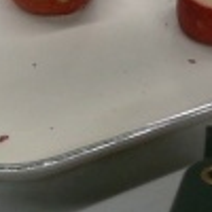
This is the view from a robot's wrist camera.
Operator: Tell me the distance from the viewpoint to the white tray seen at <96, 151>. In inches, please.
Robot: roughly 4.5 inches
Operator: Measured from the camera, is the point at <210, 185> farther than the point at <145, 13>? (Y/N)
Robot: N
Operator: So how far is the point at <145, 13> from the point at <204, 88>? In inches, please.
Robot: roughly 1.5 inches
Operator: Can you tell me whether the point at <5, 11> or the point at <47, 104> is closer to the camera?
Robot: the point at <47, 104>
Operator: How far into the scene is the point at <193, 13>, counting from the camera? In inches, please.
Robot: roughly 5.8 inches
